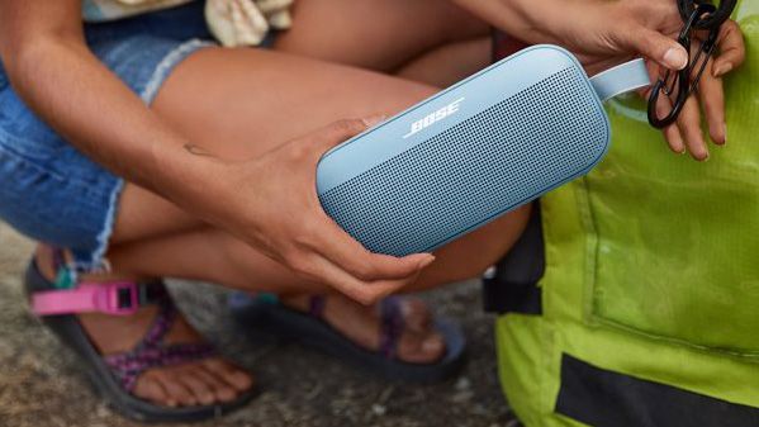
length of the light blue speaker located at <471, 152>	0.23 metres
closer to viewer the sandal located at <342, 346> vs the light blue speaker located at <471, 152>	The light blue speaker
